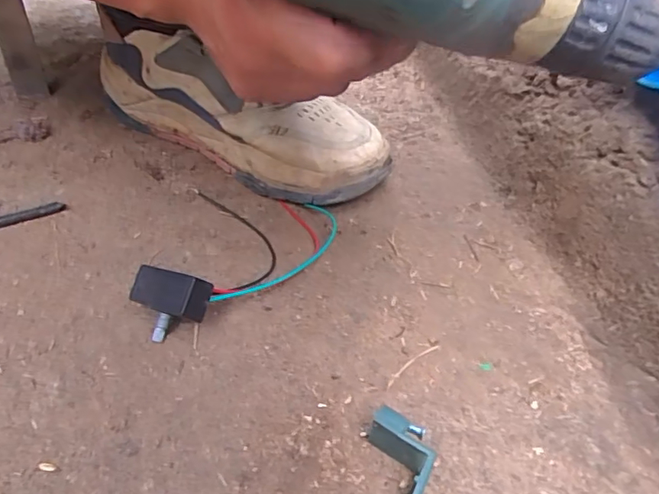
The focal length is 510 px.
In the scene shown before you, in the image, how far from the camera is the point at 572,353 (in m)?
0.310

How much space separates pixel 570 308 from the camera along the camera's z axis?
333 mm

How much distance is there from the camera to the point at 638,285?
0.298m

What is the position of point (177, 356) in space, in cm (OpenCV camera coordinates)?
(-8.4, 6.0, 27.6)

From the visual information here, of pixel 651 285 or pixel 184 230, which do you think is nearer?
pixel 651 285

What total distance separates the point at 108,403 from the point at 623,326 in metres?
0.287

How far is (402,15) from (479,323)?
196 mm

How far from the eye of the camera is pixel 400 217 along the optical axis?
0.394 metres

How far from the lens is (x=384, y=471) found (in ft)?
0.796

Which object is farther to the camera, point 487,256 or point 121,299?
point 487,256

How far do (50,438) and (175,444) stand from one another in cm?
5.9

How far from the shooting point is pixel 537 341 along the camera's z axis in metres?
0.316

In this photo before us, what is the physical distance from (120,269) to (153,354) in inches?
2.91

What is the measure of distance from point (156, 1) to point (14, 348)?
0.199 metres

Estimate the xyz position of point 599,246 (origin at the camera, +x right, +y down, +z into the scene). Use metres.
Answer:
(0.164, 0.000, 0.324)

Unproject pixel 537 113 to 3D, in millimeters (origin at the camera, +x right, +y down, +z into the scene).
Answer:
(153, -98, 392)

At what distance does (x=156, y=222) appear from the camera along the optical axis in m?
0.360

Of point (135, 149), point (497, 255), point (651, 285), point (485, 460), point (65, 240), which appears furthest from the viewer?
point (135, 149)

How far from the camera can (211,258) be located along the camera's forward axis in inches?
13.38

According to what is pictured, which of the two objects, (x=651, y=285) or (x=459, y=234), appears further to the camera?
(x=459, y=234)

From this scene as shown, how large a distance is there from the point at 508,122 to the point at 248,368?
285 mm

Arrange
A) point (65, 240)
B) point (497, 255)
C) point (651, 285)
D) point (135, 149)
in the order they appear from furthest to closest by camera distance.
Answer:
point (135, 149) → point (497, 255) → point (65, 240) → point (651, 285)

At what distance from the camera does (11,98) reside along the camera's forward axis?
0.470 m
